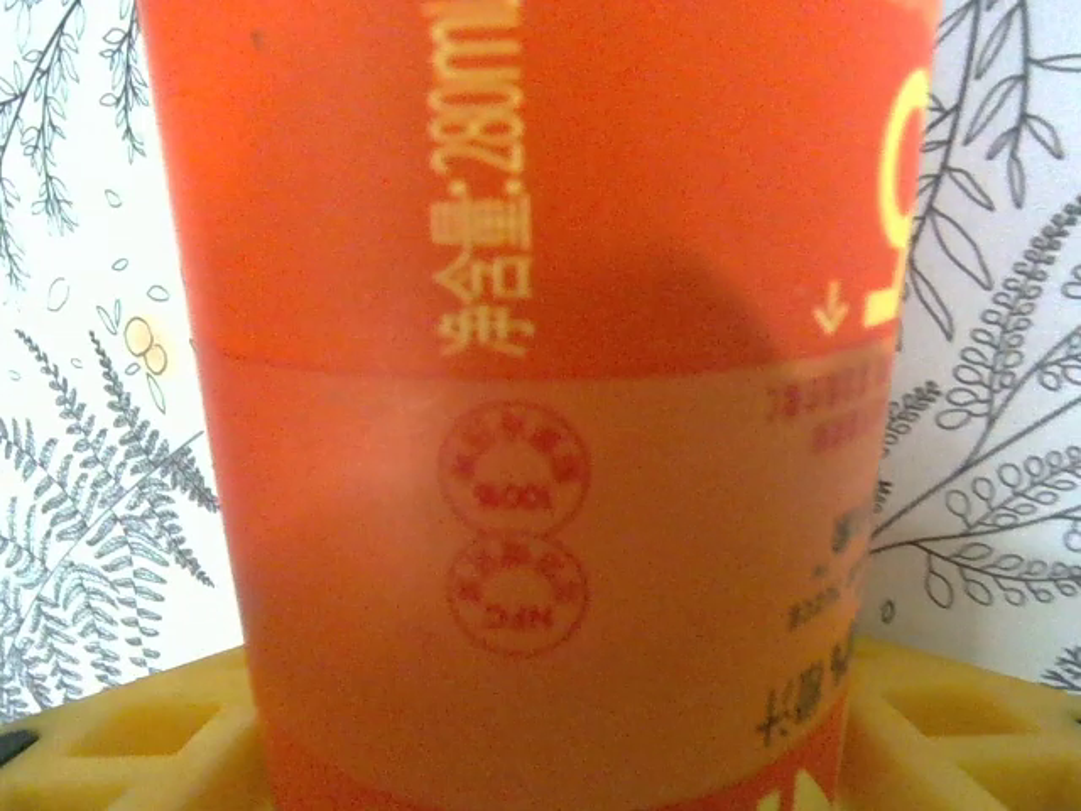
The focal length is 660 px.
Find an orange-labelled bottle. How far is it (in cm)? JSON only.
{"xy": [541, 338], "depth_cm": 4.5}
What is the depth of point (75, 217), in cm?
13.7
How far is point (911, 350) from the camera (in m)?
0.078
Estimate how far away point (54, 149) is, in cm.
13.5
